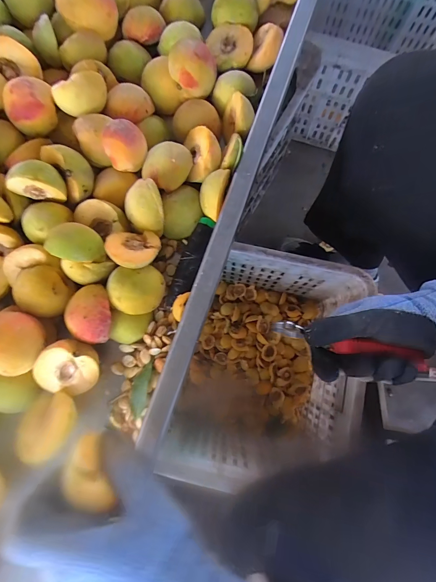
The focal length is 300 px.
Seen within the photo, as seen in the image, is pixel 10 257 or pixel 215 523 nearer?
pixel 10 257

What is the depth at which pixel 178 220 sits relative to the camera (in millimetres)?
332

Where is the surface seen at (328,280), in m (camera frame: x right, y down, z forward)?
(0.195, -0.018, 0.533)

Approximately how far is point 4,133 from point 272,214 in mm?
623

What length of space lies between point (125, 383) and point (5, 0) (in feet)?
1.664

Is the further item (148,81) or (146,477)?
(148,81)

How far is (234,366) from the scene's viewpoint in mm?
685

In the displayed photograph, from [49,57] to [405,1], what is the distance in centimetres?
87.3

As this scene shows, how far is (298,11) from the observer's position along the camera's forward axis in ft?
1.113

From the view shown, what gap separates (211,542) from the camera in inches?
15.23

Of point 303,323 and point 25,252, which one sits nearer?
point 25,252

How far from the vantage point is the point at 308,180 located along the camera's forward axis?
854 millimetres

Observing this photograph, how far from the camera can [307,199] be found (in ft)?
2.711

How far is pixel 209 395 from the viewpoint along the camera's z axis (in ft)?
2.226

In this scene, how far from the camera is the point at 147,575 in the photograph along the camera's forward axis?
0.559 ft

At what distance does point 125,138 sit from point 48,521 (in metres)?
0.335

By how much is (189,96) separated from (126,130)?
0.108 m

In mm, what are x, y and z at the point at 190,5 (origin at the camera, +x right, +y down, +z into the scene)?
(-39, -402, 424)

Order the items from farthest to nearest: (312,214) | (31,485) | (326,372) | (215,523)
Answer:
1. (312,214)
2. (215,523)
3. (31,485)
4. (326,372)

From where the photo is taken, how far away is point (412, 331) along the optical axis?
0.269 meters

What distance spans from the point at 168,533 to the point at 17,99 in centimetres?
42.2

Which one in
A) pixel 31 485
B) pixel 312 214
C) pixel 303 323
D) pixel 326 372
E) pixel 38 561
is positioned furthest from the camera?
pixel 303 323

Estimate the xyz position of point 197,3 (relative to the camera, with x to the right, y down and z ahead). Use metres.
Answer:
(-0.029, -0.407, 0.426)
